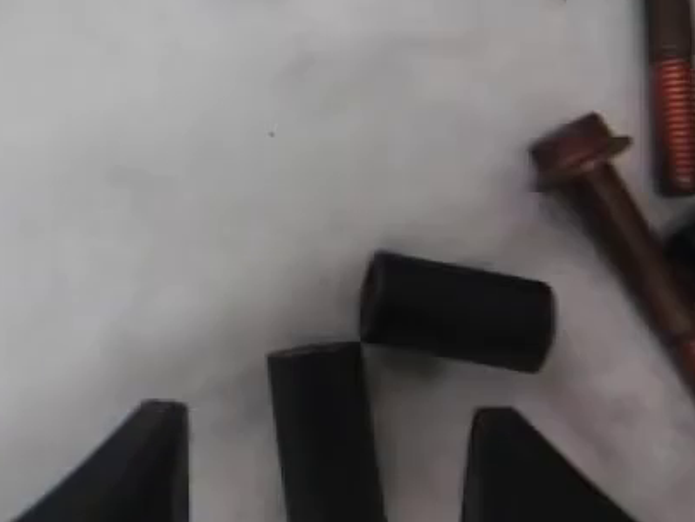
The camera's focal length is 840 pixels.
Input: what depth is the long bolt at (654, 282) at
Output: 6.5 inches
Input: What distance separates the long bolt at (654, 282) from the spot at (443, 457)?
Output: 2.1 inches
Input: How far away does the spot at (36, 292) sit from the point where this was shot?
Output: 6.2 inches
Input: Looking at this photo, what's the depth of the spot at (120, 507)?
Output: 3.5 inches
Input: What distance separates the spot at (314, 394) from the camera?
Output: 5.9 inches
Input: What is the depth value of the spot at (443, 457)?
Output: 6.5 inches
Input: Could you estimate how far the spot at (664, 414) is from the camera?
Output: 6.7 inches
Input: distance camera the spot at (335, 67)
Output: 6.8 inches
